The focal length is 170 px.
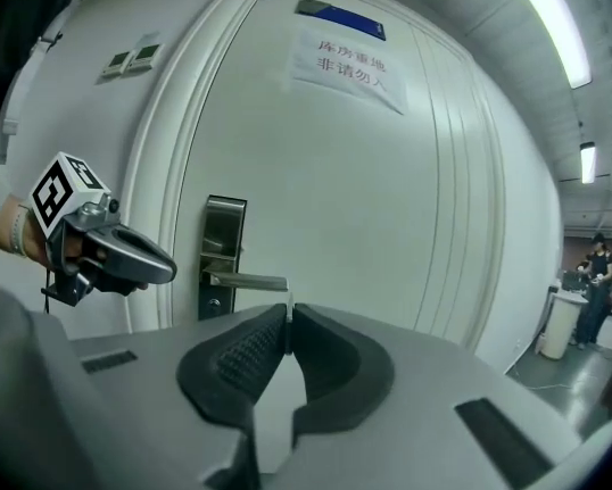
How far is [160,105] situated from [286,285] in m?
0.424

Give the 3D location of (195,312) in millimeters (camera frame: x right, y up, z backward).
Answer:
(-215, -138, -295)

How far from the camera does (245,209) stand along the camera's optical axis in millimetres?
289

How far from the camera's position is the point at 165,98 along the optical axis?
0.668 feet

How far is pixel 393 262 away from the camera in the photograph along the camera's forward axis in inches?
14.54

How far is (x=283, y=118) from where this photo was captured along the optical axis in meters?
0.284

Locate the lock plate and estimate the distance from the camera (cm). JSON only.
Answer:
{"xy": [224, 237], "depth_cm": 28.2}

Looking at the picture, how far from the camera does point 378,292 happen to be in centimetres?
37.1

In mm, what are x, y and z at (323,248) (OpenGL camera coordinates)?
(34, -7, -333)

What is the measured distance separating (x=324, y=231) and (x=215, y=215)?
20.4 centimetres

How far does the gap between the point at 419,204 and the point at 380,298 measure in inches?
9.42

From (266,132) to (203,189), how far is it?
0.163 meters

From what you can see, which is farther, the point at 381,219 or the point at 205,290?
the point at 381,219

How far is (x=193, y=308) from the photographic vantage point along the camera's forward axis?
294 millimetres

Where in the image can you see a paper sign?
(340, 61)

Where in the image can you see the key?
(289, 309)

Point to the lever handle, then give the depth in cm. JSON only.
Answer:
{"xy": [248, 277], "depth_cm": 25.6}

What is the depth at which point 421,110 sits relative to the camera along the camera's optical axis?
34.5cm

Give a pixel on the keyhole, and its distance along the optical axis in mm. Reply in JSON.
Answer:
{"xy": [212, 302], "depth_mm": 289}

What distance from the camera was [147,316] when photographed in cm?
25.8

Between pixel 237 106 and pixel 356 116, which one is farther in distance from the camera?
pixel 356 116
